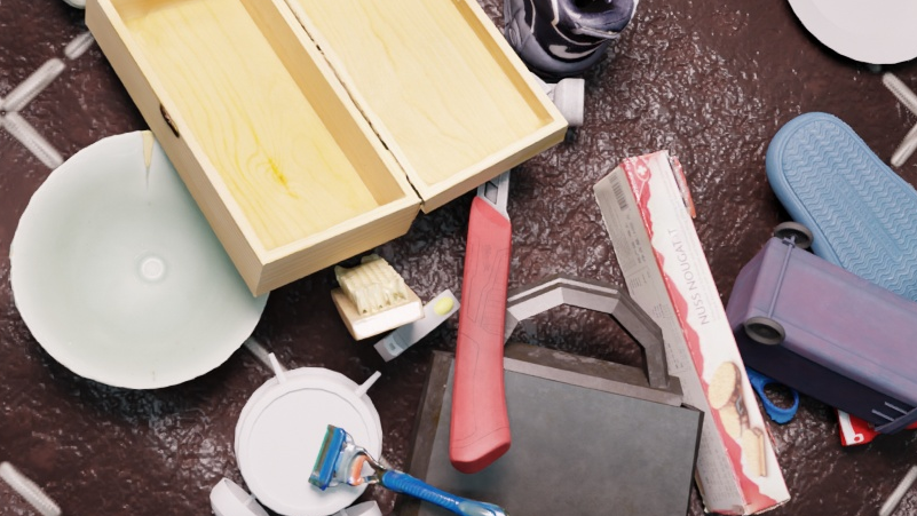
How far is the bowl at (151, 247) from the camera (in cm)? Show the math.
Endpoints: (54, 169), (200, 376)
Physical size ≈ 17.7 cm
Apparent size = √((200 - 54)² + (376 - 169)²) = 253 px
Focal length ≈ 1050 px
Depth = focal length × physical size / apparent size = 1050 × 17.7 / 253 = 73.5 cm
